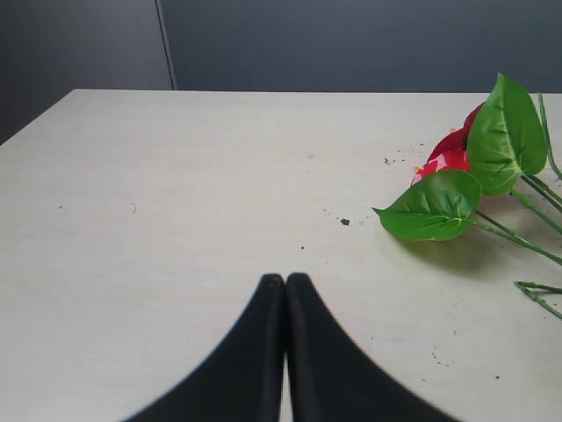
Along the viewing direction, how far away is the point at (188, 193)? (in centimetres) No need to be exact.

45

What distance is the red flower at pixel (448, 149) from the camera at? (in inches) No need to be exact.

15

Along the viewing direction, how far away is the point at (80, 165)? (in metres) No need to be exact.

0.50

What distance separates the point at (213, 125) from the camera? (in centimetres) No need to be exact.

58

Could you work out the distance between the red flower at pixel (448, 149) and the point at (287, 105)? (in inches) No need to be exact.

11

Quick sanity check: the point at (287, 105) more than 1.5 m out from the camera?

No

